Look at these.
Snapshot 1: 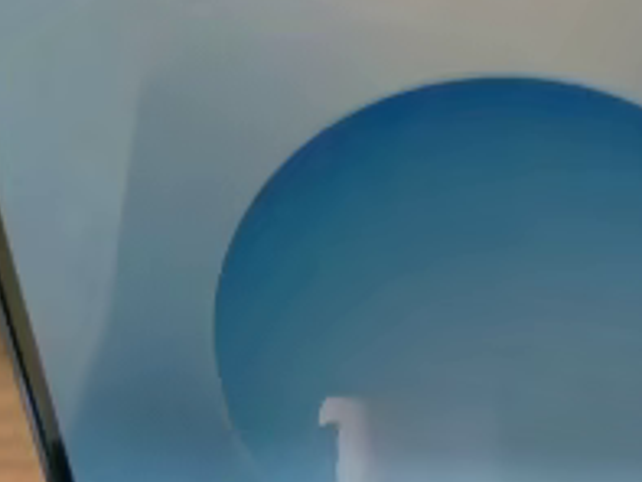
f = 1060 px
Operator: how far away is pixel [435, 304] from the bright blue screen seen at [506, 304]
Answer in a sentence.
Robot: The 3D distance between the bright blue screen seen at [506, 304] and pixel [435, 304] comes to 0.5 centimetres.
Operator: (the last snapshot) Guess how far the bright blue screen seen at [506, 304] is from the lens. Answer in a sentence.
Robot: From where the picture was taken, the bright blue screen seen at [506, 304] is about 7.9 centimetres away.
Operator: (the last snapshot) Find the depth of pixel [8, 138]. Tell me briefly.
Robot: The image puts pixel [8, 138] at a depth of 8.5 centimetres.
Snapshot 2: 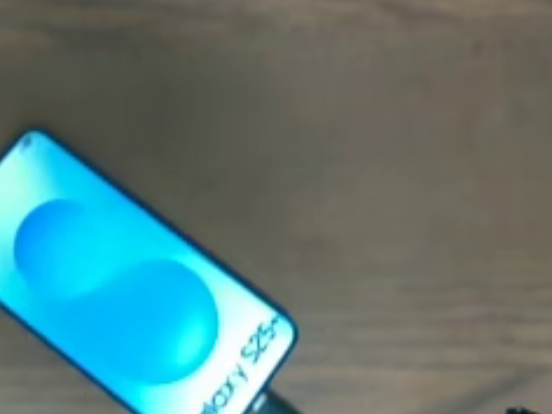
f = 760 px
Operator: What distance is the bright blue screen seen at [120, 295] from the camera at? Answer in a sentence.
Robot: The image puts the bright blue screen seen at [120, 295] at a depth of 33.1 centimetres.
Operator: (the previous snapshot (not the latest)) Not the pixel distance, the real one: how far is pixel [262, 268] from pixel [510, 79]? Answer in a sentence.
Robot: In the real scene, pixel [262, 268] and pixel [510, 79] are separated by 2.3 centimetres, point to point.
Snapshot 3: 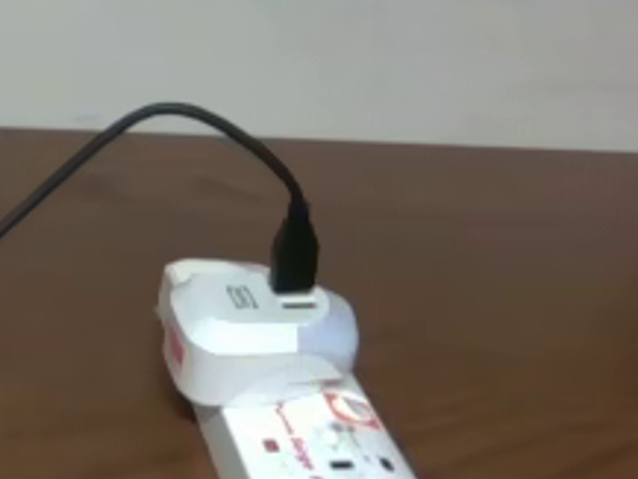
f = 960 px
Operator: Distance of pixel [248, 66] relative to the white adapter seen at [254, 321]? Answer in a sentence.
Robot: distance from the white adapter seen at [254, 321] to pixel [248, 66] is roughly 31.7 centimetres
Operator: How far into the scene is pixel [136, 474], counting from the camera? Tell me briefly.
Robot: The camera depth at pixel [136, 474] is 35.0 centimetres.
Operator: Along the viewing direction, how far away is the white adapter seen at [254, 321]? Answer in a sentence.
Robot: From the lens, the white adapter seen at [254, 321] is about 35.5 centimetres away.
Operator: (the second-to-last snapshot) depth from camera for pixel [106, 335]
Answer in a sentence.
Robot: The estimated depth of pixel [106, 335] from the camera is 32.6 centimetres.
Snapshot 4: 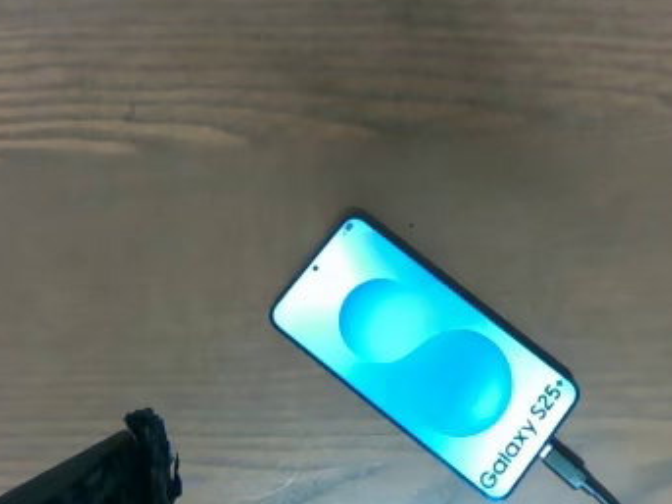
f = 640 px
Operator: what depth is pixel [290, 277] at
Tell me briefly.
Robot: Pixel [290, 277] appears at a camera distance of 35.7 centimetres.
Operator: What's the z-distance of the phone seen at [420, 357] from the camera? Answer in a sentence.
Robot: From the lens, the phone seen at [420, 357] is about 33.0 centimetres away.
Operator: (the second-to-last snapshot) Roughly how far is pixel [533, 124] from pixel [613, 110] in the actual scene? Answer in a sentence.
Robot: The actual distance between pixel [533, 124] and pixel [613, 110] is close to 5.9 centimetres.
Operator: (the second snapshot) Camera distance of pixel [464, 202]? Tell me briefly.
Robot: Along the camera's viewing axis, pixel [464, 202] is 38.9 centimetres out.
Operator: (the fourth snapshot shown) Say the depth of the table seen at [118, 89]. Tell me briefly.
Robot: The depth of the table seen at [118, 89] is 38.9 centimetres.
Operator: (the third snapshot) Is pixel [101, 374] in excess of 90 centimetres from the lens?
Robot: No.
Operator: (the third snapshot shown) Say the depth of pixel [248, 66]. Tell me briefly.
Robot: Pixel [248, 66] appears at a camera distance of 63.7 centimetres.
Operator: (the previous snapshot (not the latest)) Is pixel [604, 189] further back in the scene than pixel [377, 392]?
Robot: Yes.
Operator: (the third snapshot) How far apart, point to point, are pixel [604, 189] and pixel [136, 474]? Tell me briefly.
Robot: The distance separating pixel [604, 189] and pixel [136, 474] is roughly 44.7 centimetres.
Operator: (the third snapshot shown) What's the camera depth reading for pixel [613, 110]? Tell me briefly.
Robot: The depth of pixel [613, 110] is 75.7 centimetres.
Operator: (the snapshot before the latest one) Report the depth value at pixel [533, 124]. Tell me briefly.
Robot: Along the camera's viewing axis, pixel [533, 124] is 74.0 centimetres out.
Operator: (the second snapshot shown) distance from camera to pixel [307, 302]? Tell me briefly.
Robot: Pixel [307, 302] appears at a camera distance of 35.9 centimetres.
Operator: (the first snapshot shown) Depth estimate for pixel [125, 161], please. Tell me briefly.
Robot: Looking through the camera, pixel [125, 161] is about 8.3 centimetres away.
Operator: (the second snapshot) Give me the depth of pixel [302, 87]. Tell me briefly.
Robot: The camera sees pixel [302, 87] at a depth of 38.6 centimetres.
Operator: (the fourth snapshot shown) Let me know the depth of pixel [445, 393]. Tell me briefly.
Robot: Pixel [445, 393] is at a depth of 32.5 centimetres.
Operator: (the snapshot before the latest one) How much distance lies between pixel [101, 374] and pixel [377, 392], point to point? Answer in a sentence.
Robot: A string stretched from pixel [101, 374] to pixel [377, 392] would measure 12.1 centimetres.
